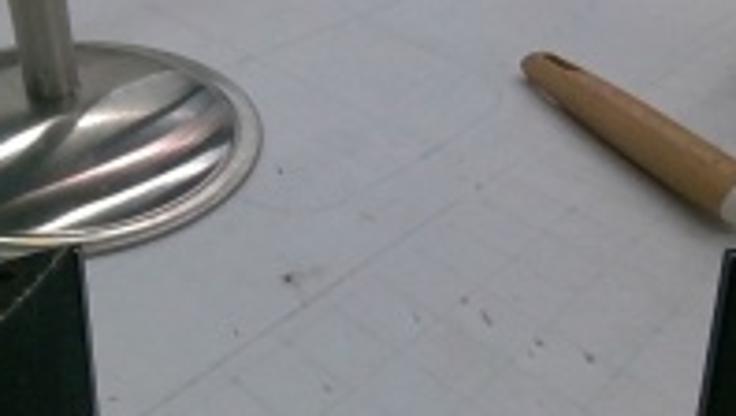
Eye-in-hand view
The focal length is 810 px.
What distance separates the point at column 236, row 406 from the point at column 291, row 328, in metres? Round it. Approximately 0.03 m.
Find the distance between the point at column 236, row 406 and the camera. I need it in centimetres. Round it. Approximately 20 cm.
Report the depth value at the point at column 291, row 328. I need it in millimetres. Approximately 228 mm.
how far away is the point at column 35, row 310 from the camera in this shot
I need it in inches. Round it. Approximately 3 in.
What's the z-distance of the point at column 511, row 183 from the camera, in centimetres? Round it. Approximately 31 cm.
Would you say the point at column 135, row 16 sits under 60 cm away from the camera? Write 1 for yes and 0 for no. 1
